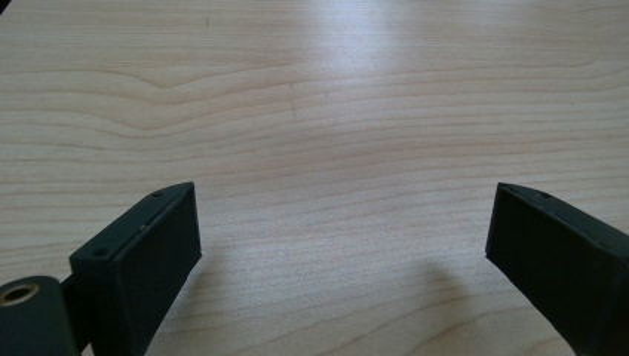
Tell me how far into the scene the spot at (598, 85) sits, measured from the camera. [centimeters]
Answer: 16.5 cm
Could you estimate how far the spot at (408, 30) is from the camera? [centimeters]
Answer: 18.0 cm
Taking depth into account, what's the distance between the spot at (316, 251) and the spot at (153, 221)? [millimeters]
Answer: 56 mm
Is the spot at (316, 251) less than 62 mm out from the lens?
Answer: nope
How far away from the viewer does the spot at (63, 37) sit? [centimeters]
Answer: 16.1 cm
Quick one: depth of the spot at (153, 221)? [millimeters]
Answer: 70 mm
